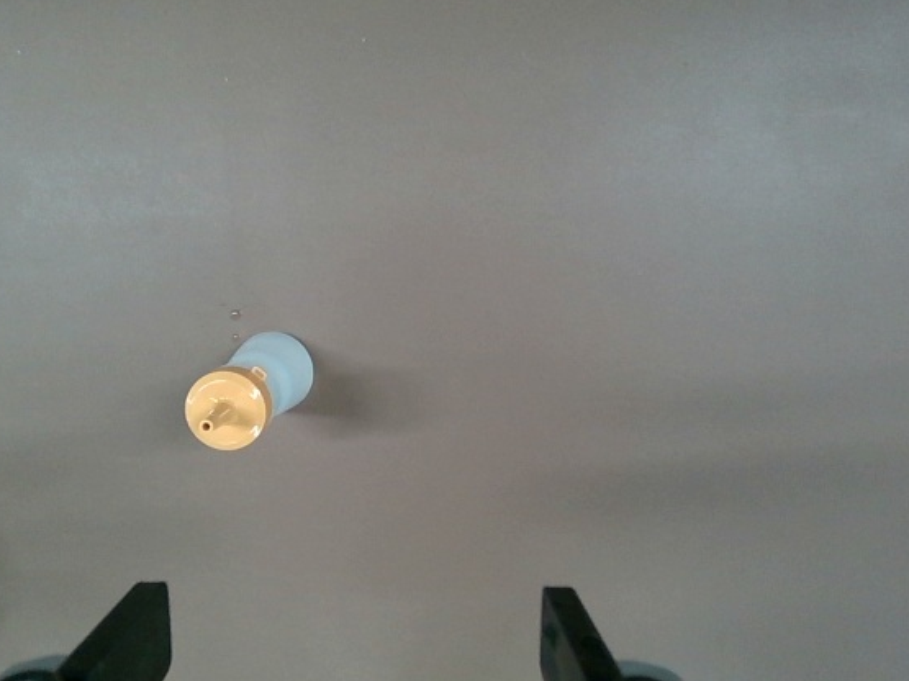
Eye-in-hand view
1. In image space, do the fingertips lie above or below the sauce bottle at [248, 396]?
below
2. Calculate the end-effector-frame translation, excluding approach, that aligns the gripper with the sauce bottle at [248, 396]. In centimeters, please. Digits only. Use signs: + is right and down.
-8.6, -1.3
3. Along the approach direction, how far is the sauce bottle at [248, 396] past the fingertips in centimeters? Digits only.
24.9
